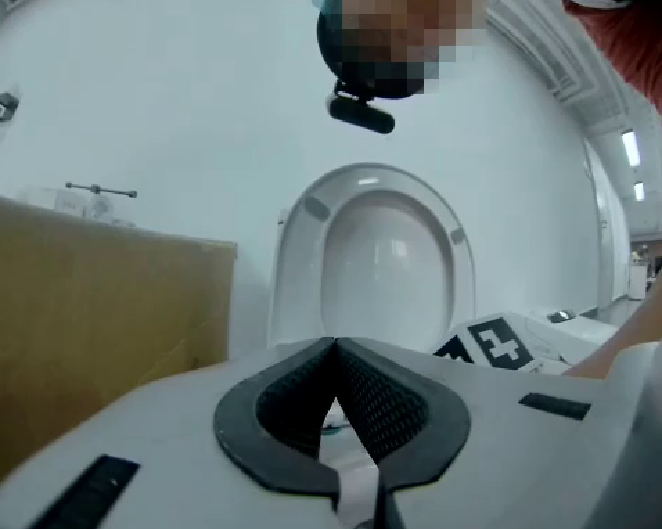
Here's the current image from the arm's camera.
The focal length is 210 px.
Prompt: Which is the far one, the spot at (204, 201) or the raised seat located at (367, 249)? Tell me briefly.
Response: Looks like the spot at (204, 201).

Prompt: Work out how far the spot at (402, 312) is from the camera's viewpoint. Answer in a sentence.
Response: It's about 13.3 inches away.

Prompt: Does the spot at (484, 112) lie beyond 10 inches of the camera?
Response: yes

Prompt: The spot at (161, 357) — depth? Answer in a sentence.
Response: It's about 6.7 inches away.

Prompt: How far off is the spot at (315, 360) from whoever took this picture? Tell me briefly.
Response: About 3.6 inches.

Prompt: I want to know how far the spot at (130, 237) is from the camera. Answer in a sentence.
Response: It's about 4.3 inches away.

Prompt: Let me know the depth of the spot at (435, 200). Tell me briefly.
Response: Roughly 13.9 inches from the viewpoint.

